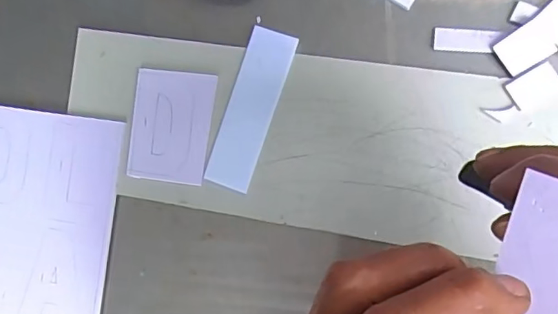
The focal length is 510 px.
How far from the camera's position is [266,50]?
417 mm

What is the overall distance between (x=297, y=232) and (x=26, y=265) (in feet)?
0.792

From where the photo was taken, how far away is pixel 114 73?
44.1cm

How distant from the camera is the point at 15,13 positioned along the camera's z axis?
1.546 ft

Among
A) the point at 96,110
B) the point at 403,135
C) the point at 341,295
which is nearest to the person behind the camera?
the point at 341,295

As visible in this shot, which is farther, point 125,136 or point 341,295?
point 125,136

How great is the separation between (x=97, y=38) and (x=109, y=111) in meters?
0.066

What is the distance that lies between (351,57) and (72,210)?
27.2cm

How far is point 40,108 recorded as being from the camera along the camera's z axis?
1.486 feet

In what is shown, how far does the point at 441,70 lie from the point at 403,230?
0.127 meters

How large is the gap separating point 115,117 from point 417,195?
258mm

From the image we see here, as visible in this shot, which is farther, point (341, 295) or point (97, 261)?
point (97, 261)

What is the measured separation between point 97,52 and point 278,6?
0.162m

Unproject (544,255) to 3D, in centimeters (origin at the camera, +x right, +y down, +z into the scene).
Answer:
(9.1, 3.4, 17.5)

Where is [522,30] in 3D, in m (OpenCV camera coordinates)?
(0.183, -0.096, 0.386)

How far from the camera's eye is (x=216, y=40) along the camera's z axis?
422 millimetres

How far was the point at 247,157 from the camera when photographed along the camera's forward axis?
0.422m

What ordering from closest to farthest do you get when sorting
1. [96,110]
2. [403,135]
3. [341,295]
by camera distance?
[341,295] < [403,135] < [96,110]

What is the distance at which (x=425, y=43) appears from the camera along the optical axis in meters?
0.401

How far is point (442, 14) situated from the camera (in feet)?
1.312

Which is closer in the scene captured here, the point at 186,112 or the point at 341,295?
the point at 341,295

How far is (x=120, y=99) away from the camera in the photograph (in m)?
0.439

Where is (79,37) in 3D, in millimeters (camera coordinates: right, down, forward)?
(-175, -105, 449)
